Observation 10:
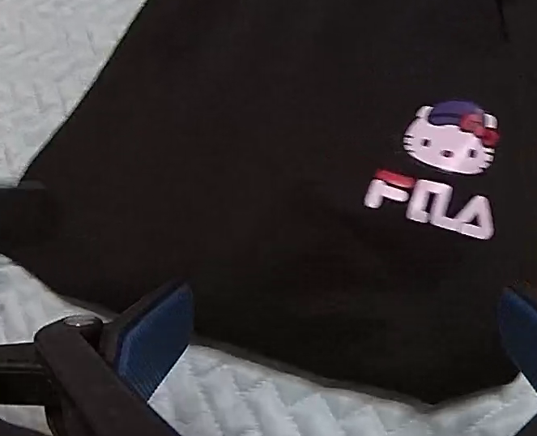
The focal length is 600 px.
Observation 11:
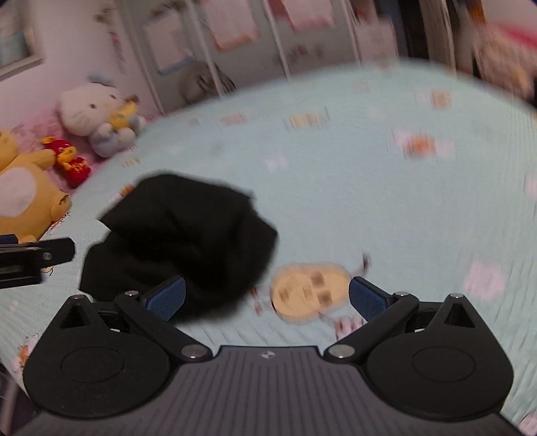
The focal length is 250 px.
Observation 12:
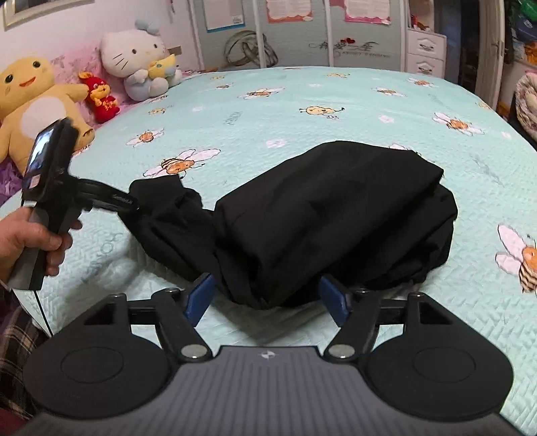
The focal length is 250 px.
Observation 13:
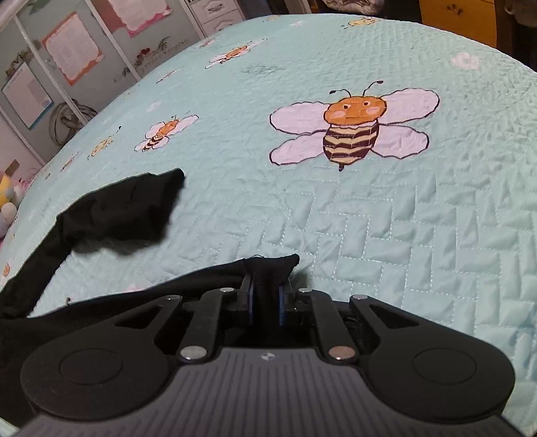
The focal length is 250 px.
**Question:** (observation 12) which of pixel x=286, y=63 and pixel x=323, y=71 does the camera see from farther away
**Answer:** Pixel x=286, y=63 is more distant.

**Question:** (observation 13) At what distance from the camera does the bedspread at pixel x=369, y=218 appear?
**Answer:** 0.156 meters, roughly.

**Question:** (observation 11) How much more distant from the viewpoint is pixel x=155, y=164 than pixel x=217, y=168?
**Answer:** Something like 0.192 meters.

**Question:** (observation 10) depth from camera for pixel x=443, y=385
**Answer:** I'd estimate 0.213 meters.

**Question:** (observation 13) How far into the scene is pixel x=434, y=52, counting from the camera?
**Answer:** Roughly 0.250 meters.

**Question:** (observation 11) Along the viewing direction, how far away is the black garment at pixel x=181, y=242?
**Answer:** Close to 0.265 meters.

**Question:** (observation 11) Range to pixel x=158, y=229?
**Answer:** Somewhere near 0.261 meters.

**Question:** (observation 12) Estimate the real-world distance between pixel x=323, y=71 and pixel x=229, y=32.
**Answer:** Around 1.491 meters, point to point.

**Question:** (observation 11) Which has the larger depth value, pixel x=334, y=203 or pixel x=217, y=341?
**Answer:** Pixel x=334, y=203 is the farther one.

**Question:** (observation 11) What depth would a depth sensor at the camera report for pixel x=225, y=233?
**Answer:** 0.269 meters.

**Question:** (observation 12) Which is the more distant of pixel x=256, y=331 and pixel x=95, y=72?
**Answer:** Pixel x=95, y=72 is more distant.

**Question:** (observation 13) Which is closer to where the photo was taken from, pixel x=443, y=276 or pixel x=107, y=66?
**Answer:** Going with pixel x=443, y=276.

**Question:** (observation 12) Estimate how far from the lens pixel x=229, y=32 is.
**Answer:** About 1.949 meters from the camera.

